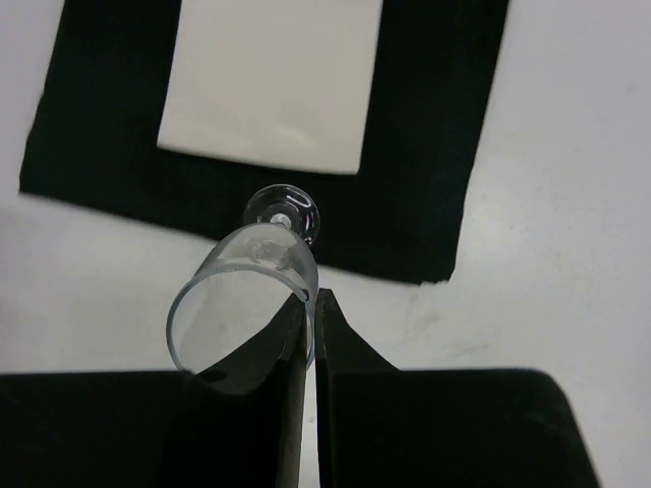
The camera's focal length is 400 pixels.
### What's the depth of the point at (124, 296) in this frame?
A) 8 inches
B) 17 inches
B)

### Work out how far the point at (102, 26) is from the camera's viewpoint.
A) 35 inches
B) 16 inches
B)

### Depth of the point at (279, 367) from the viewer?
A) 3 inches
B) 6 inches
A)

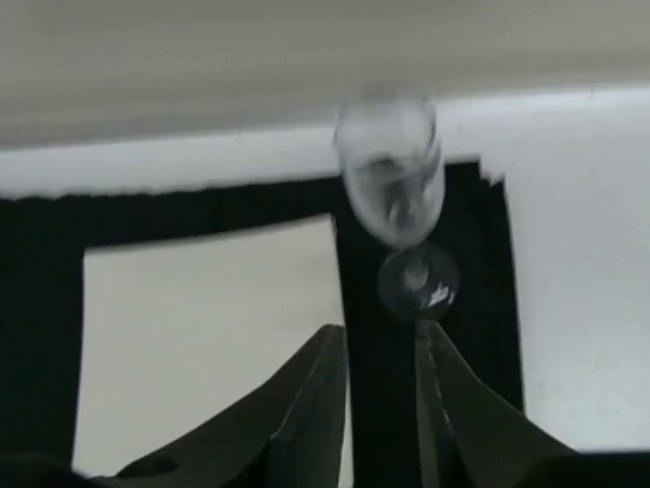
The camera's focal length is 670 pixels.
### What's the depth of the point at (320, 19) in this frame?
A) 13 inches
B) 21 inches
B)

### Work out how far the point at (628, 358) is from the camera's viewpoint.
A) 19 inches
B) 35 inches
A)

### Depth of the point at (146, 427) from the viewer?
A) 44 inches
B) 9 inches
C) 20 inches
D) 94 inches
C)

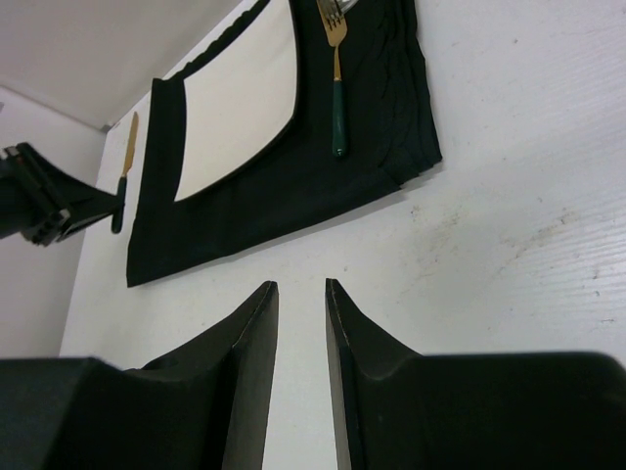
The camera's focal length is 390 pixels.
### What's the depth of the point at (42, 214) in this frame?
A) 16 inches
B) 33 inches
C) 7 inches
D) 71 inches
A)

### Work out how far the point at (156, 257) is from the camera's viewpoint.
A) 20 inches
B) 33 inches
A)

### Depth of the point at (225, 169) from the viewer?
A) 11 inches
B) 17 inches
B)

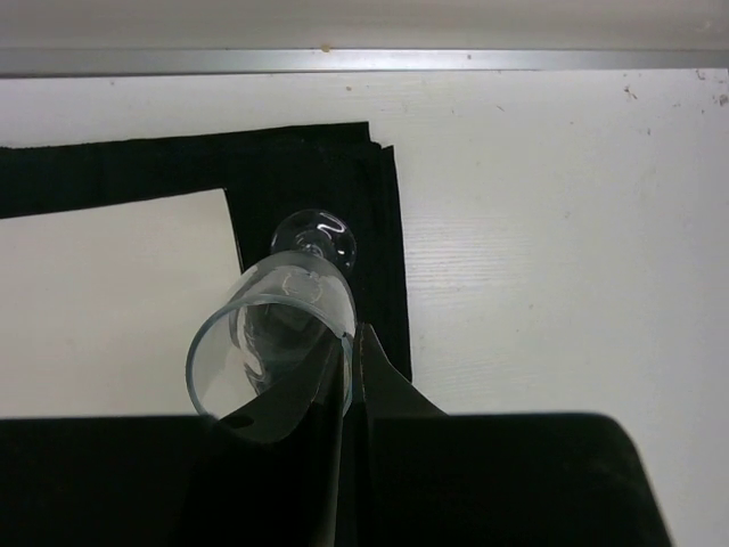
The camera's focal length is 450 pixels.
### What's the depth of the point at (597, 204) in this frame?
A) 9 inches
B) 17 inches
B)

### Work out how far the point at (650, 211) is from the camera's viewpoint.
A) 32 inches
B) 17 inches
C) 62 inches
B)

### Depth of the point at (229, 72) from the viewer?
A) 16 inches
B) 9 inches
A)

